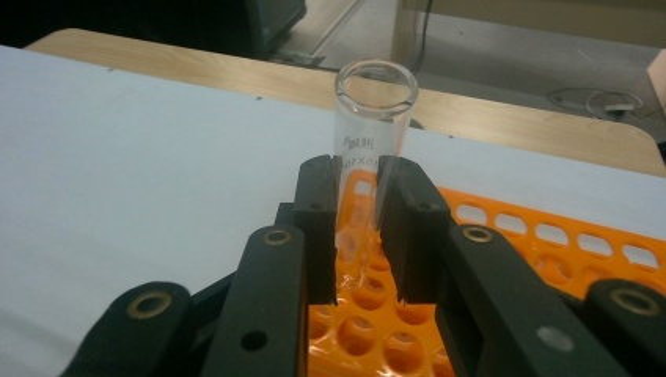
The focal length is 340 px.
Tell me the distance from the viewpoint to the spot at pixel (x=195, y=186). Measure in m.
The camera is 0.284m from the spot at pixel (x=195, y=186).
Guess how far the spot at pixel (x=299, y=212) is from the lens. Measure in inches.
3.1in from the camera.
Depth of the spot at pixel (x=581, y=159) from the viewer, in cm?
Estimated at 32.7cm.
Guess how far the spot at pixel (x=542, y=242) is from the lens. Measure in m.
It's roughly 0.191m from the lens.
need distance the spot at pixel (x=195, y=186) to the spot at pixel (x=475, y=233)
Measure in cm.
approx 25.4cm
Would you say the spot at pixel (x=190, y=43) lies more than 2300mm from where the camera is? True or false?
False
